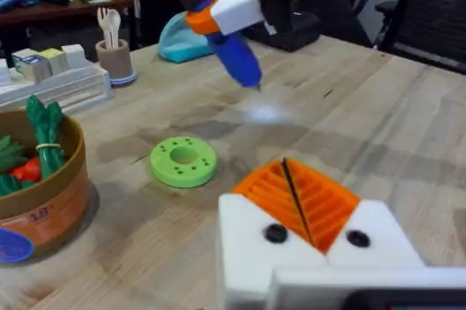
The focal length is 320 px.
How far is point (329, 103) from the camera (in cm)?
59.5
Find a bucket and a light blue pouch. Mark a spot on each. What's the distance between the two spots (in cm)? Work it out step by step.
Bucket: at (13, 227), depth ≈ 26.6 cm
Light blue pouch: at (183, 46), depth ≈ 68.9 cm
Difference in the image plane ≈ 32.2 cm
Depth difference = 68.9 - 26.6 = 42.3 cm
Total distance = √(difference in the image plane² + depth difference²) = √(32.2² + 42.3²) = 53.2 cm
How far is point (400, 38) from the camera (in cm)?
156.3
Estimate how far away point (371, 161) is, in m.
0.465
